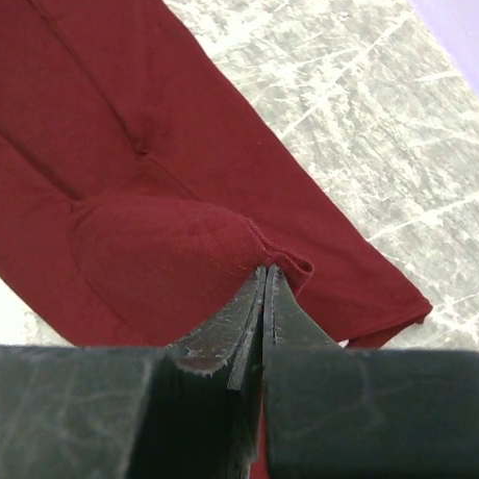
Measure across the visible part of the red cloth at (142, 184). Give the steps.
Physical size: about 25.5 cm
Edge pixels: (19, 293), (242, 97)
Apparent size = sqrt((242 - 19)^2 + (293 - 97)^2) = 297 px
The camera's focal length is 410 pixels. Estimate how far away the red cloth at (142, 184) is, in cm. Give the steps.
Distance from the camera = focal length * physical size / apparent size = 410 * 25.5 / 297 = 35.2 cm
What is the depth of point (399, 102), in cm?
45.4
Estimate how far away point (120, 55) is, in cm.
37.1
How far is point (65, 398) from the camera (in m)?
0.032
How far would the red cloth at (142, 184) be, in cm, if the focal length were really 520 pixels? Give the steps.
Distance from the camera = focal length * physical size / apparent size = 520 * 25.5 / 297 = 44.6 cm
